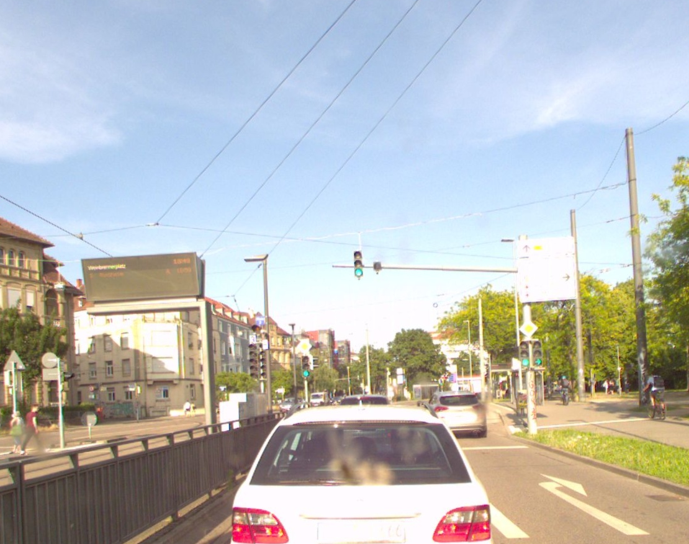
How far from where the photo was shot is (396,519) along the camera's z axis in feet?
11.7

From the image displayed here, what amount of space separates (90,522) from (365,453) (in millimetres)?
2402

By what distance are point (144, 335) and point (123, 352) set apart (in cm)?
409

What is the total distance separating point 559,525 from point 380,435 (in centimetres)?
407

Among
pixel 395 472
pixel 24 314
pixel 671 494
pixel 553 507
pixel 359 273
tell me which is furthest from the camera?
pixel 24 314

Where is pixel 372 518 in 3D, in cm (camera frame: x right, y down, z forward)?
(16, 138, 322)

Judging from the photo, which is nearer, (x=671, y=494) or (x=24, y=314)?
(x=671, y=494)

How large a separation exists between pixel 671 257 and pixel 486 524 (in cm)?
2092

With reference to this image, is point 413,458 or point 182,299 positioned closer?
point 413,458

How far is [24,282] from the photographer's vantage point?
5222 cm

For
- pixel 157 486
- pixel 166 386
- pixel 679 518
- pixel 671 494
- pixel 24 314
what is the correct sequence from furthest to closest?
pixel 166 386
pixel 24 314
pixel 671 494
pixel 679 518
pixel 157 486

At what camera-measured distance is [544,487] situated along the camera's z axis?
922 cm

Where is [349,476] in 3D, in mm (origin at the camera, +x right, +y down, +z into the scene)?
(29, 1190, 3419)

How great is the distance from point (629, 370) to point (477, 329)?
938 inches

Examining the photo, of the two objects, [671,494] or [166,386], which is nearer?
[671,494]

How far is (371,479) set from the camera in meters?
3.49

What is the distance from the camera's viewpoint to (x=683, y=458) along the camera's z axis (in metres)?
10.5

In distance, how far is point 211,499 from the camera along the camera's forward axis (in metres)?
7.47

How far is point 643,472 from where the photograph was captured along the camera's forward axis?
9.80m

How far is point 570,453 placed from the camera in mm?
13162

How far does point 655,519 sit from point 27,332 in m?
44.2

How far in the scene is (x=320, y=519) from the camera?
3471 millimetres

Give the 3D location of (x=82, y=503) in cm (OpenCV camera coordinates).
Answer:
(-194, 168, 426)
